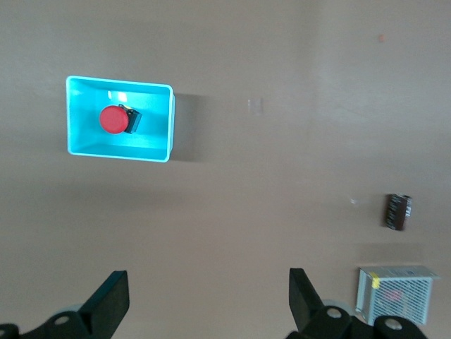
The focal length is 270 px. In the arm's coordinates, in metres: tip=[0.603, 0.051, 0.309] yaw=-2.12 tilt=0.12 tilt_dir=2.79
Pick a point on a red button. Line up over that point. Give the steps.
Red button: at (113, 116)
Where the gripper would land: (217, 171)
Gap right in the image ≈ -0.138 m
Gap up in the image ≈ 0.095 m
Image right, in the arm's axes = (cos(yaw), sin(yaw)) = (cos(-2.12), sin(-2.12)) = (-0.522, -0.853)
Image up, in the arm's axes = (-sin(yaw), cos(yaw)) = (0.853, -0.522)
Move = gap right · image right + gap up · image up = -0.138 · (-0.522, -0.853) + 0.095 · (0.853, -0.522) = (0.153, 0.068) m
New position = tip + move = (0.603, 0.051) + (0.153, 0.068) = (0.756, 0.119) m
Distance to move = √(0.153² + 0.068²) = 0.167 m
Lined up before moving (within 0.02 m)? 0.167 ≥ 0.02, so no
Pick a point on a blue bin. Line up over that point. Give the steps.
Blue bin: at (89, 94)
Where the gripper would land: (217, 171)
Gap right in the image ≈ -0.195 m
Gap up in the image ≈ 0.129 m
Image right, in the arm's axes = (cos(yaw), sin(yaw)) = (cos(-2.12), sin(-2.12)) = (-0.522, -0.853)
Image up, in the arm's axes = (-sin(yaw), cos(yaw)) = (0.853, -0.522)
Move = gap right · image right + gap up · image up = -0.195 · (-0.522, -0.853) + 0.129 · (0.853, -0.522) = (0.212, 0.099) m
New position = tip + move = (0.603, 0.051) + (0.212, 0.099) = (0.815, 0.150) m
Distance to move = √(0.212² + 0.099²) = 0.234 m
Lined up before moving (within 0.02 m)? 0.234 ≥ 0.02, so no
